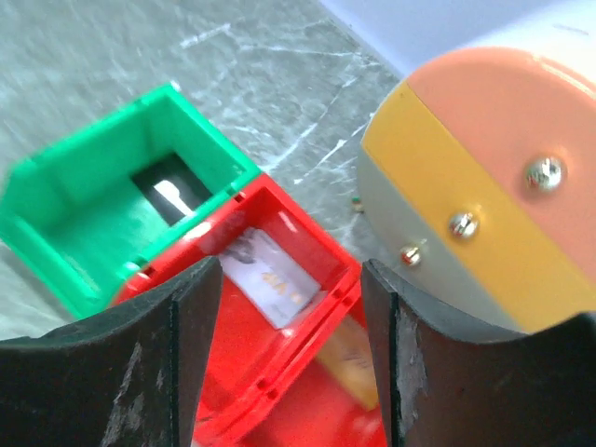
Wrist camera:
To line the gripper up with the dark rectangle, it needs to move 13.5 cm to the left.
In the pointing direction, the distance still to close between the jaws and the dark rectangle is 18.1 cm.
